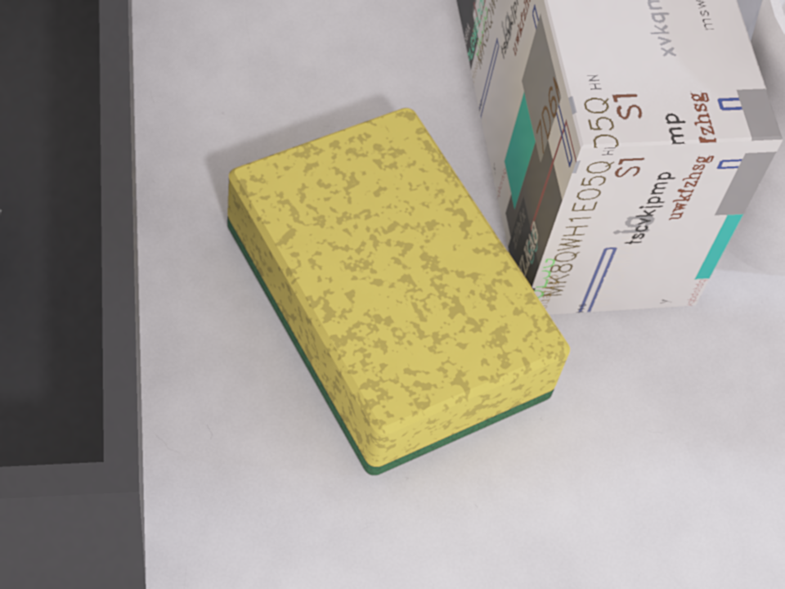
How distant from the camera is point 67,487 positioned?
0.404 meters

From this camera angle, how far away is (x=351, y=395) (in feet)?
1.580

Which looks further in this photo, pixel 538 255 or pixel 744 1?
pixel 744 1

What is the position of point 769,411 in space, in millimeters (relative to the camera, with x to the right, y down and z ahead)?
(129, 40, 528)

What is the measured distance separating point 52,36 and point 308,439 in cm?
18.9

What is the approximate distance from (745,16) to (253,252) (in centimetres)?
21.2

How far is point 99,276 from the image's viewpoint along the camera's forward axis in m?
0.523

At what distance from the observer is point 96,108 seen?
1.839 ft

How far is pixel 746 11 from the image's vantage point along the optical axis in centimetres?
58.6

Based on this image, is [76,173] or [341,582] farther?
[76,173]

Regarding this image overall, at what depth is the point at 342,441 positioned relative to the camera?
0.504m

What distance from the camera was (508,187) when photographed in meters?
0.545

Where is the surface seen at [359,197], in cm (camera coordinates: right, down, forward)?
(-1.1, -3.2, 51.6)

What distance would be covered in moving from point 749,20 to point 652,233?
126mm

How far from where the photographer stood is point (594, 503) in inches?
19.77

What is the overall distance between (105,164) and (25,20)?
14.4cm

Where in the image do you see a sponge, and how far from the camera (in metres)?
(393,289), 0.499 metres

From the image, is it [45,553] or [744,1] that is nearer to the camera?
[45,553]
